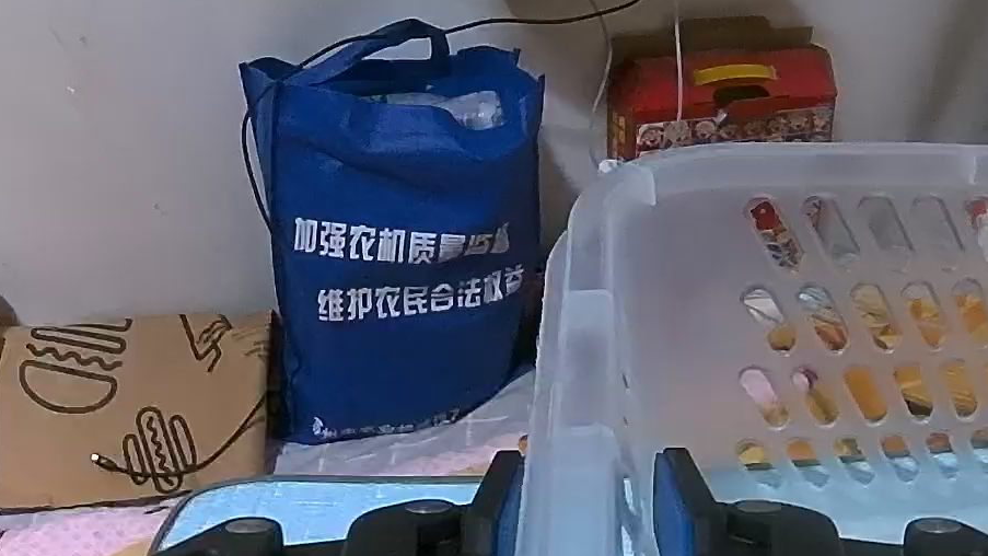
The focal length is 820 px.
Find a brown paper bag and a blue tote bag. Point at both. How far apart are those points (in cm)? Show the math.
Brown paper bag: at (129, 410), depth ≈ 71.7 cm
Blue tote bag: at (402, 242), depth ≈ 68.9 cm
Offset across the image ≈ 33.8 cm
Depth offset = 71.7 - 68.9 = 2.8 cm
Total distance = √(offset across the image² + depth offset²) = √(33.8² + 2.8²) = 33.9 cm
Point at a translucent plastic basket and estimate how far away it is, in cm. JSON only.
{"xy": [950, 171], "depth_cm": 21.7}
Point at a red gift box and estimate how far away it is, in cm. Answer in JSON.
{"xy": [721, 105], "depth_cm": 87.2}
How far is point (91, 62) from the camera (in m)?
0.64
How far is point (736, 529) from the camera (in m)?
0.10
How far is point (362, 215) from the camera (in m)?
0.68
